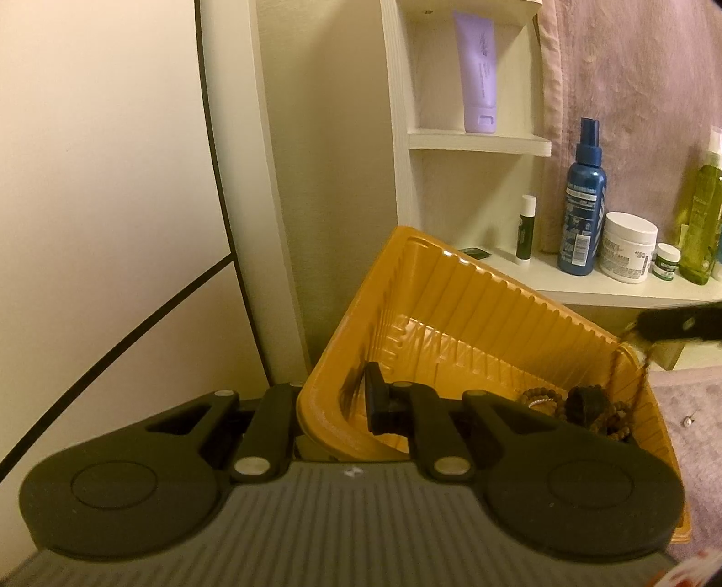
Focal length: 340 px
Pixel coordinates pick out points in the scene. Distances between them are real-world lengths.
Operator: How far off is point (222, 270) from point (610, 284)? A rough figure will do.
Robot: 434 mm
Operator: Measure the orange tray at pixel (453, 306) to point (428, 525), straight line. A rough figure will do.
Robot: 228 mm
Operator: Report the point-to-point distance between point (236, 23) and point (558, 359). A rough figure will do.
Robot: 481 mm
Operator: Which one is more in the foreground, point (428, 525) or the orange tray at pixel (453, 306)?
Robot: Point (428, 525)
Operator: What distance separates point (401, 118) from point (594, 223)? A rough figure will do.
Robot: 206 mm
